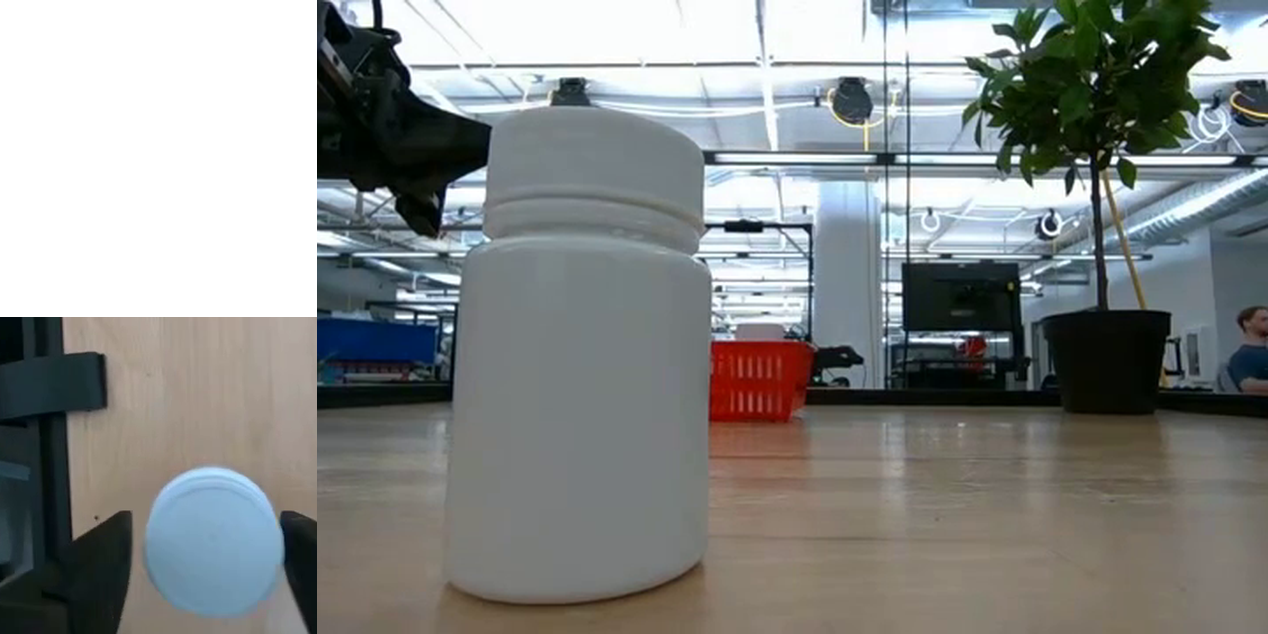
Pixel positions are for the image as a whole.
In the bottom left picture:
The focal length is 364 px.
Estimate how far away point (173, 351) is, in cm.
17.1
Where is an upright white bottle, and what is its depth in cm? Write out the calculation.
Position in the image: (212, 541)
Opposite edges: (145, 542), (282, 542)
Size in pixels = 282 - 145 = 137 px
Physical size: about 3.3 cm
Depth = focal length * physical size / size in pixels = 364 * 3.3 / 137 = 8.8 cm
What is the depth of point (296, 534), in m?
0.092
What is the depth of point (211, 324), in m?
0.168
